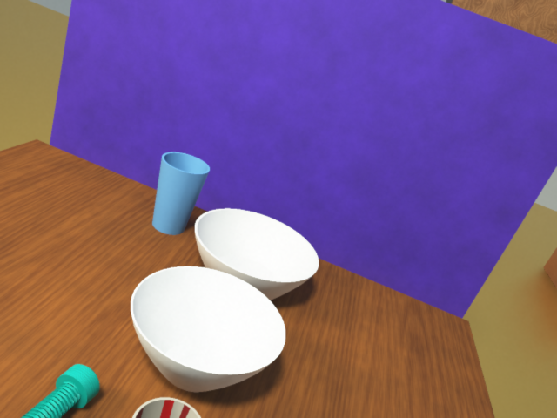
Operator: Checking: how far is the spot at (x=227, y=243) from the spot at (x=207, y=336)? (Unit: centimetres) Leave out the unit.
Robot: 19
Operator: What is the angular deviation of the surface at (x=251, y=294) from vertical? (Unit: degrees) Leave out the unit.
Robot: 20
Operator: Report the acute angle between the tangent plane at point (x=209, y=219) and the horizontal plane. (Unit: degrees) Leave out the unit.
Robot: 67
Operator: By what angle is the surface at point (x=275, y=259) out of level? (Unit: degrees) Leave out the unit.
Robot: 56
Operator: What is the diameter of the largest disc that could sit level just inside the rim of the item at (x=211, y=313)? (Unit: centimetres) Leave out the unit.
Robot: 14
